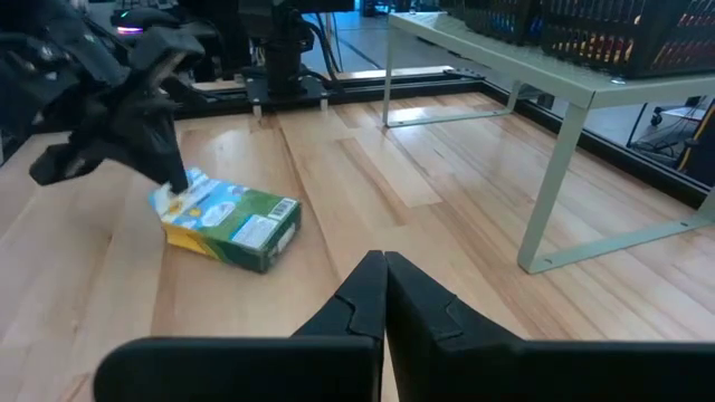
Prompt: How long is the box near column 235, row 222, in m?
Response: Estimated 0.136 m.

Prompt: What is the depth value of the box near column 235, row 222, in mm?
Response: Somewhere near 301 mm.

